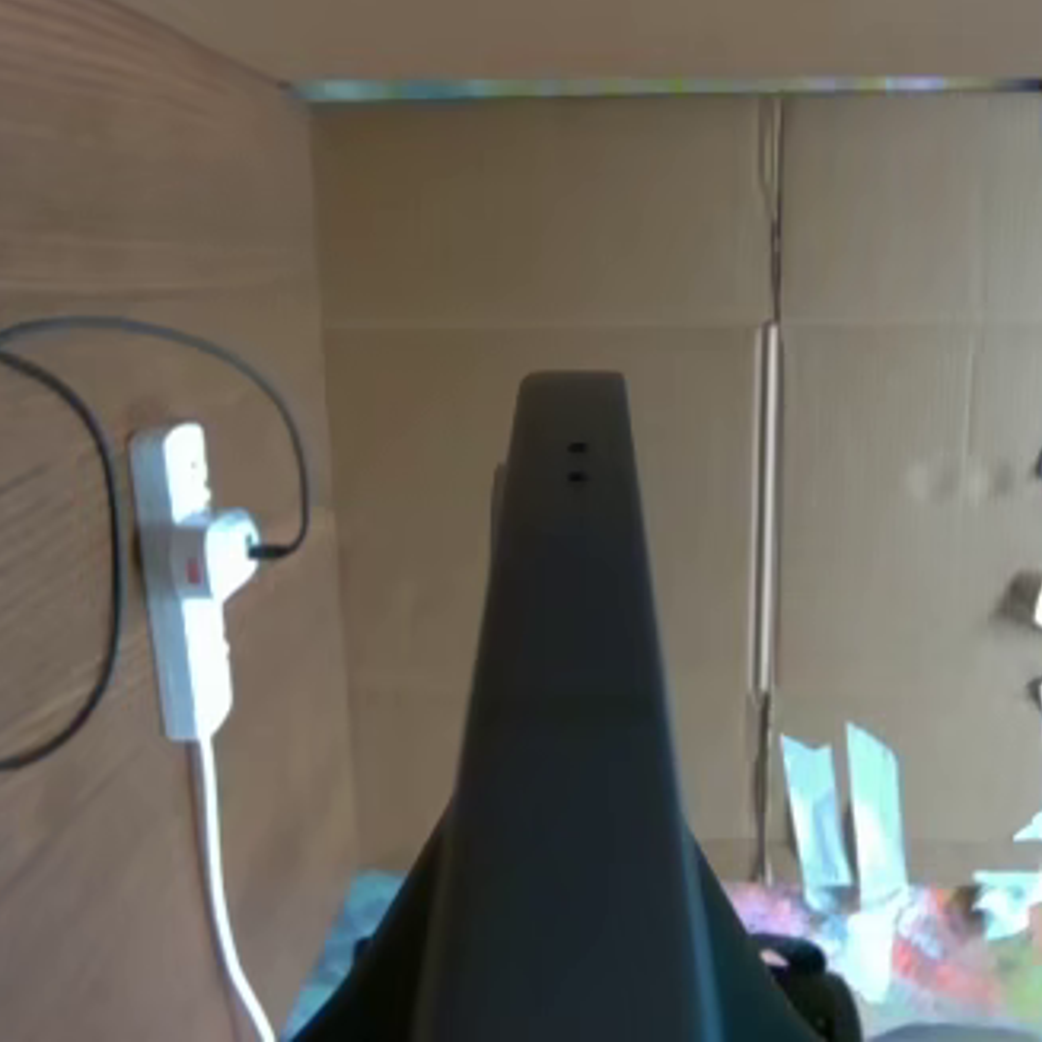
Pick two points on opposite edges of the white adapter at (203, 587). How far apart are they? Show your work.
Real span ≈ 20.6 cm
Edges: (185, 424), (219, 725)
Apparent span = √((219 - 185)² + (725 - 424)²) = 303 px
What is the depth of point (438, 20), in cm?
69.5
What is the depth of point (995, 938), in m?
1.115
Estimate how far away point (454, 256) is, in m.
0.999
